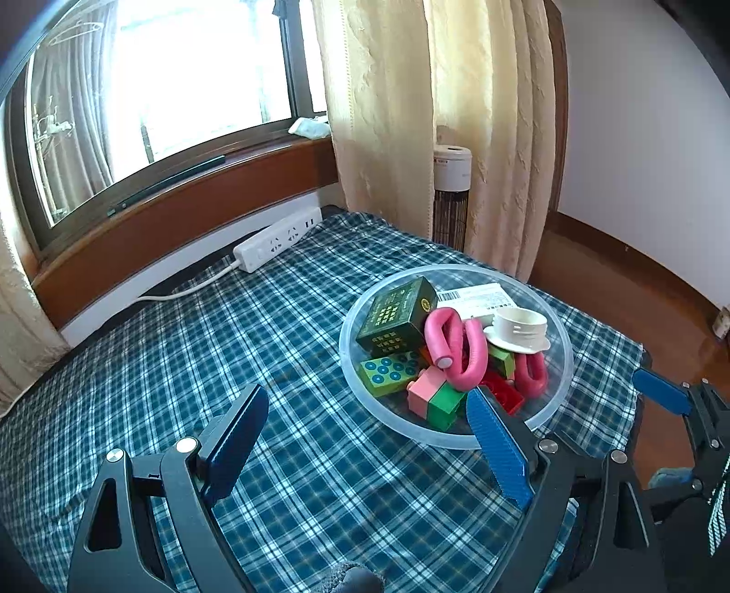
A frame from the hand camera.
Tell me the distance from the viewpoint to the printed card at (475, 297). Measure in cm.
From where the picture was taken, the printed card at (475, 297) is about 28.5 cm away.

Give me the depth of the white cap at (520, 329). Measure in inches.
The camera sees the white cap at (520, 329) at a depth of 8.0 in.

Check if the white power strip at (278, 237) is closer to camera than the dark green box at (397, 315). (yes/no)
no

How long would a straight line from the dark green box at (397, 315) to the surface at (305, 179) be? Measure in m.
The dark green box at (397, 315) and the surface at (305, 179) are 0.442 m apart.

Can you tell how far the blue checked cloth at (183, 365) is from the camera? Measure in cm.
Looking through the camera, the blue checked cloth at (183, 365) is about 28.8 cm away.

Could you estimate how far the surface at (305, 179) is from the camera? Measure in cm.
The estimated depth of the surface at (305, 179) from the camera is 54.7 cm.

